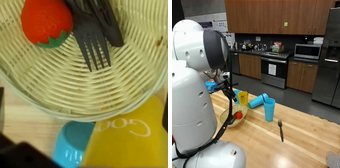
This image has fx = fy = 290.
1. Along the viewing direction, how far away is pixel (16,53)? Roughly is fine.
Seen from the camera, pixel (16,53) lies at a depth of 27cm.
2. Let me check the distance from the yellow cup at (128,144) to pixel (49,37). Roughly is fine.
Measured in 3D, the distance from the yellow cup at (128,144) to pixel (49,37) is 10cm.
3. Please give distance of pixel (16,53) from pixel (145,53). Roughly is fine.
A straight line from pixel (16,53) to pixel (145,53) would be 12cm long.
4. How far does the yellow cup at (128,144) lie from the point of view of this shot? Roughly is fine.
The camera sees the yellow cup at (128,144) at a depth of 23cm.
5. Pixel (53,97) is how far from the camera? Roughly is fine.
The distance between the lens and pixel (53,97) is 28cm.
